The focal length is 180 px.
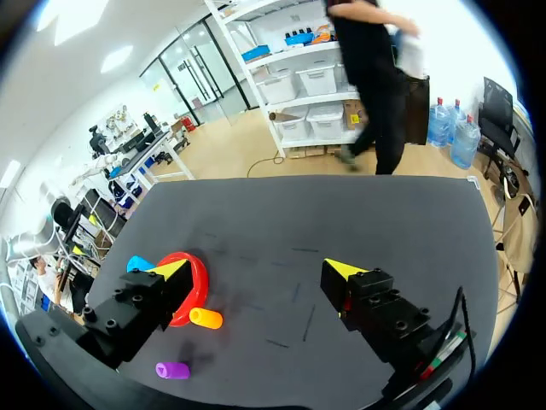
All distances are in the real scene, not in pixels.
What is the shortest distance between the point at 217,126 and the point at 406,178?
3.658 metres

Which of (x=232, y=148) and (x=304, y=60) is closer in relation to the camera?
(x=304, y=60)

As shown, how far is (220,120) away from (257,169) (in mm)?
2570

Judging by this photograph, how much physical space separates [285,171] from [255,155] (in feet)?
1.810

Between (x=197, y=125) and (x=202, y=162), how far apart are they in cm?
238.6

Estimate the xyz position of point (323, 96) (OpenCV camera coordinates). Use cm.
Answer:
(44.1, -74.9, 109.7)

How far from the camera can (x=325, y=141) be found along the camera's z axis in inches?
54.48

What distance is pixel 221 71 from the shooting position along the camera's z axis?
303.4 cm

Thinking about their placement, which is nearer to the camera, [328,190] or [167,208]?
[328,190]

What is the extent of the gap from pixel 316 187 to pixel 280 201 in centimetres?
8.4

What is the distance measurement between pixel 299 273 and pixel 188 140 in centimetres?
406.5

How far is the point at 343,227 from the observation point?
28.3 cm

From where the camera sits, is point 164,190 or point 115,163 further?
point 115,163

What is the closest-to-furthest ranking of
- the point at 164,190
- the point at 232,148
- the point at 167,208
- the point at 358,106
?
1. the point at 167,208
2. the point at 164,190
3. the point at 358,106
4. the point at 232,148

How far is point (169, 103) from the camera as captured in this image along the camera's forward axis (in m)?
3.845

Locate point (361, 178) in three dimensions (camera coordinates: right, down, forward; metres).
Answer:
(0.205, -0.045, 0.335)

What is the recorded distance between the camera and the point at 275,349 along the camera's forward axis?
19.0 cm

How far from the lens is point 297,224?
328 millimetres

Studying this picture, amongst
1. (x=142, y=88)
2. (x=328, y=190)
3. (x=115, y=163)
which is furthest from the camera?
(x=142, y=88)

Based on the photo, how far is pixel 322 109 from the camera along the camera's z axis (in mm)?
1316

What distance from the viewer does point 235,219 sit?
40.1 centimetres

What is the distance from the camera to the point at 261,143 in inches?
84.20

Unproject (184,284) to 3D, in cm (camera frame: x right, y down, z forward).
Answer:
(-4.7, 5.1, 9.3)
